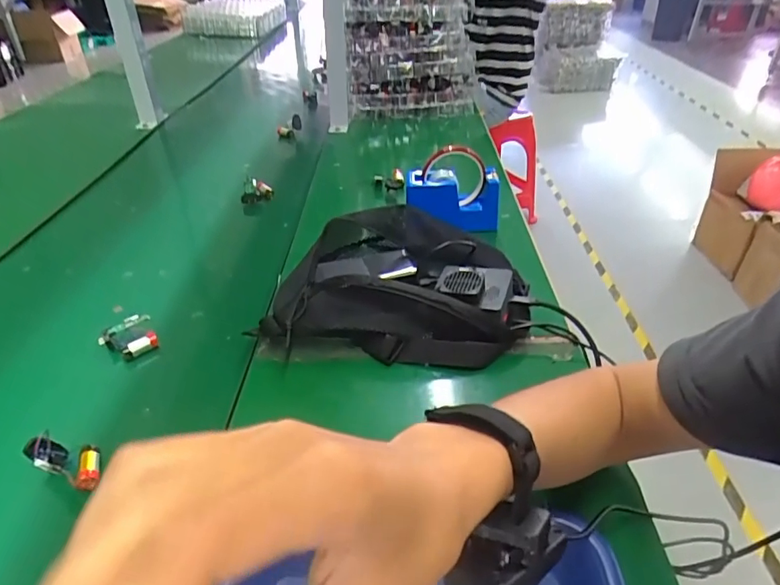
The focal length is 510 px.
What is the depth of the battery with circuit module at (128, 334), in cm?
55.4
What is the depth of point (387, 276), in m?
0.51
